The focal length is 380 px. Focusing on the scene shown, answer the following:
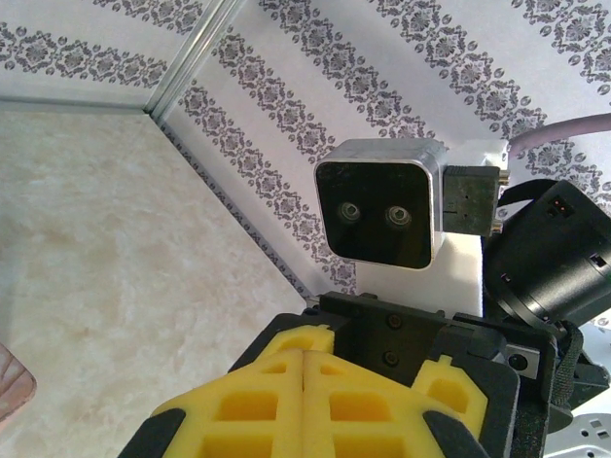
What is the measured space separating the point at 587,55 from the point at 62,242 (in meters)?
0.767

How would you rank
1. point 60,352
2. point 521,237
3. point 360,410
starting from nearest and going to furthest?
1. point 360,410
2. point 521,237
3. point 60,352

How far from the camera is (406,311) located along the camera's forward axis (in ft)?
0.480

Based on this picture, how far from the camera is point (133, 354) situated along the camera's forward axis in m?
0.439

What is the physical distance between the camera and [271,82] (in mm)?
744

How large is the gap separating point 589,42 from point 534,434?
25.21 inches

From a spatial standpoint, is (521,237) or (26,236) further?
(26,236)

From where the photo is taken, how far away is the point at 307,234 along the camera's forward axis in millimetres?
791

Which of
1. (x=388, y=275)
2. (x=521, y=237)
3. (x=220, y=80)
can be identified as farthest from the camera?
(x=220, y=80)

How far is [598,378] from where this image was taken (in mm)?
240

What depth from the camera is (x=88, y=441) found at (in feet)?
1.155

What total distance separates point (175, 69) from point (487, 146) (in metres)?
0.796

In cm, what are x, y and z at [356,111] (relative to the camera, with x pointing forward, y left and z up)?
(69.8, -9.3, 21.4)

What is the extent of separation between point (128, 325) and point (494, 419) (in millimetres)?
451

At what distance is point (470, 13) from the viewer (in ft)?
1.962

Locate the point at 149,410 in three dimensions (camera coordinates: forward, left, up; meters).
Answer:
(0.409, 0.170, -0.198)

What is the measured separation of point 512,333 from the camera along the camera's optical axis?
0.137 metres

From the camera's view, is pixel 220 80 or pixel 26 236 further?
pixel 220 80

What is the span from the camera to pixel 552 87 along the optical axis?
0.583m

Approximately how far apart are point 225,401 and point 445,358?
0.248 ft

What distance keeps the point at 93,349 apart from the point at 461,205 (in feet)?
1.394

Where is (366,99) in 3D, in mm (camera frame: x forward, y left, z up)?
(687, -109, 232)

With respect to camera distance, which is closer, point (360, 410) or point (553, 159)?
point (360, 410)
